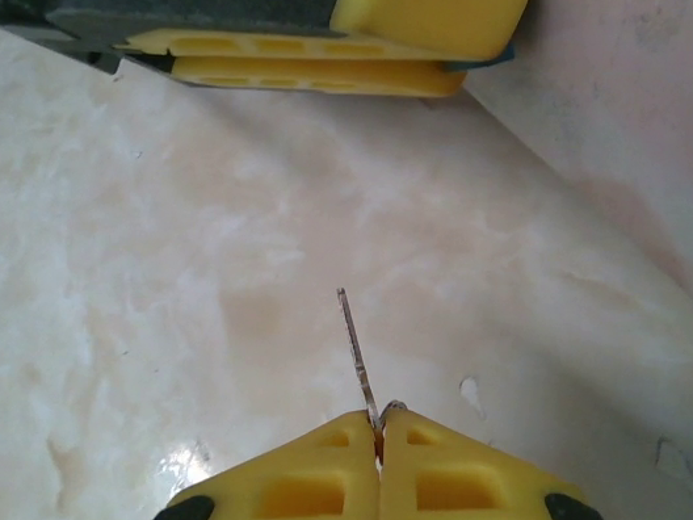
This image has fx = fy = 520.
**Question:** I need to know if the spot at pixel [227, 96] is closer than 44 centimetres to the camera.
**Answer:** Yes

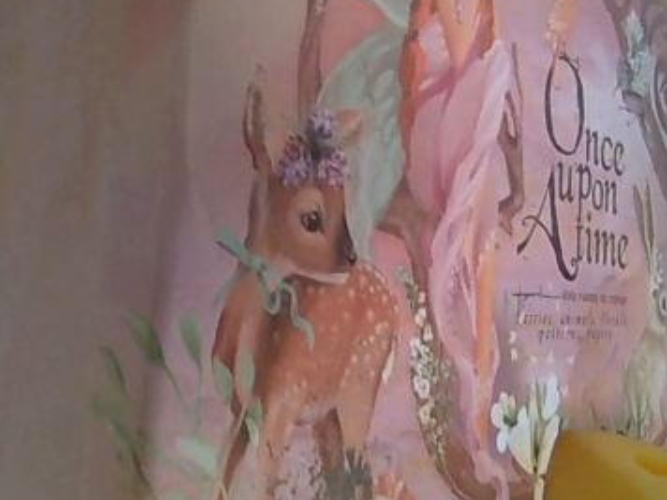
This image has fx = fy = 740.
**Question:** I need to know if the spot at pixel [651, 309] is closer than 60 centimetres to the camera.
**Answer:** Yes

